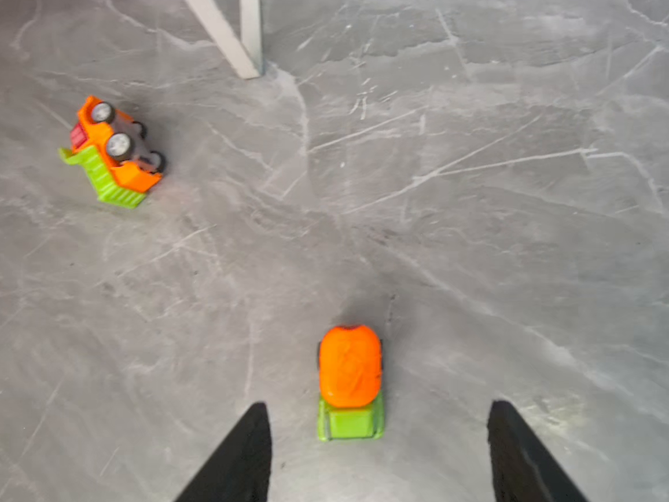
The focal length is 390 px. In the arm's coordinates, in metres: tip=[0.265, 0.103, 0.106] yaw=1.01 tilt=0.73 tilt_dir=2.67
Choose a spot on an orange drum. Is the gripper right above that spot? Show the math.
Orange drum: pixel (350, 379)
Where the gripper would land: (391, 364)
Error right in the image ~ -0.015 m
Error up in the image ~ -0.001 m
Image right, in the arm's axes = (cos(yaw), sin(yaw)) = (cos(1.01), sin(1.01)) = (0.532, 0.847)
Image up, in the arm's axes = (-sin(yaw), cos(yaw)) = (-0.847, 0.532)
Move = error right * image right + error up * image up = -0.015 * (0.532, 0.847) + (-0.001) * (-0.847, 0.532) = (-0.007, -0.013) m
Target = tip + move = (0.265, 0.103) + (-0.007, -0.013) = (0.258, 0.090) m
Length of the move = sqrt((-0.007)**2 + (-0.013)**2) = 0.015 m
Lined up (within 0.02 m)? 0.015 < 0.02, so yes
